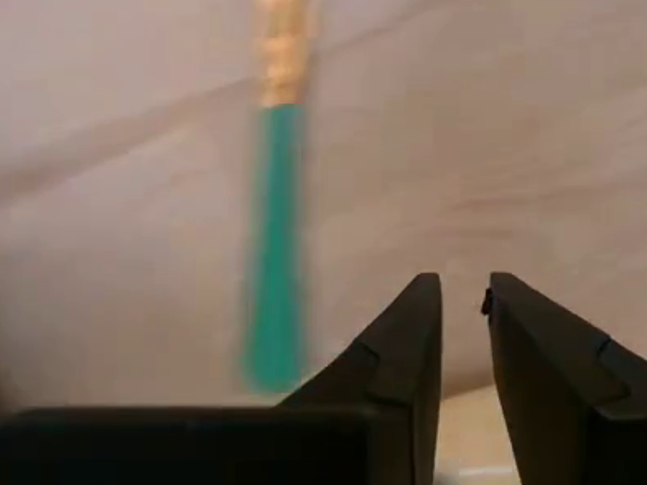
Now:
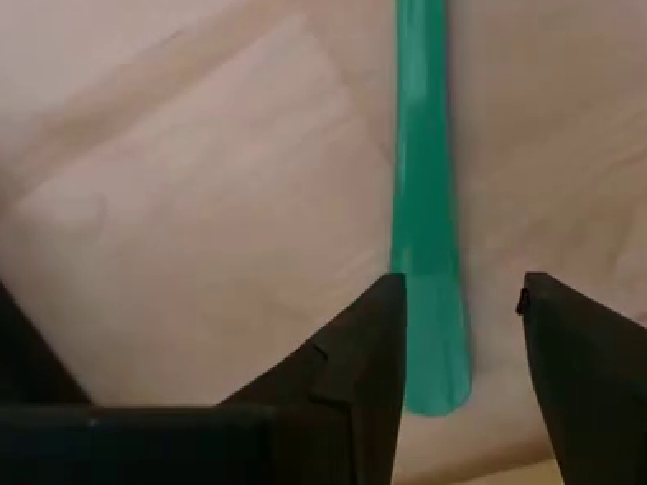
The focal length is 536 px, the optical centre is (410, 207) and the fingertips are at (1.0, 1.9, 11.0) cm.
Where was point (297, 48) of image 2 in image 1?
[189, 142]
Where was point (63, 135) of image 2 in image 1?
[6, 180]
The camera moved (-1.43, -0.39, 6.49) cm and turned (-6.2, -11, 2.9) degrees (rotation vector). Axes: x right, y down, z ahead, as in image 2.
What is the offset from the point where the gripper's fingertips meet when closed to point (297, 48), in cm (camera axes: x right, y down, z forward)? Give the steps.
In image 1: (189, 142)
Lens distortion: small
Without the rotation = (189, 142) rotated by (6.2, 11, -2.9) degrees = (295, 96)
Shift in y = 96 - 48 = 48 px
Pixels from centre = 96 - 207 = -111 px
Depth = (focal length * move down - pixels from centre * move ahead) / shift = (536 * (-0.39) - (-111) * 6.49) / 48 = (-209.04 - (-720.39)) / 48 = 511.35 / 48 = 10.7 cm
Right of the camera = (x - centre x) * depth / focal length = (297 - 410) * 10.7 / 536 = -2.3 cm
Down from the camera = (y - centre y) * depth / focal length = (48 - 207) * 10.7 / 536 = -3.2 cm
Offset = (right, down, depth) - fingertips = (-2.3, -3.2, 10.7) - (1.0, 1.9, 11.0) = (-3.3, -5.1, -0.3) cm
Between the fingers? no
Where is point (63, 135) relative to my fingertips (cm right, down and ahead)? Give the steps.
In image 1: (6, 180)
Lens distortion: small
Without the rotation = (6, 180) rotated by (6.2, 11, -2.9) degrees = (144, 144)
Shift in x = 144 - 63 = 81 px
Pixels from centre = 144 - 410 = -266 px
Depth = (focal length * move right - pixels from centre * move ahead) / shift = (536 * (-1.43) - (-266) * 6.49) / 81 = (-766.48 - (-1726.34)) / 81 = 959.86 / 81 = 11.9 cm
Right of the camera = (x - centre x) * depth / focal length = (63 - 410) * 11.9 / 536 = -7.7 cm
Down from the camera = (y - centre y) * depth / focal length = (135 - 207) * 11.9 / 536 = -1.6 cm
Offset = (right, down, depth) - fingertips = (-7.7, -1.6, 11.9) - (1.0, 1.9, 11.0) = (-8.7, -3.5, 0.9) cm
Between the fingers? no
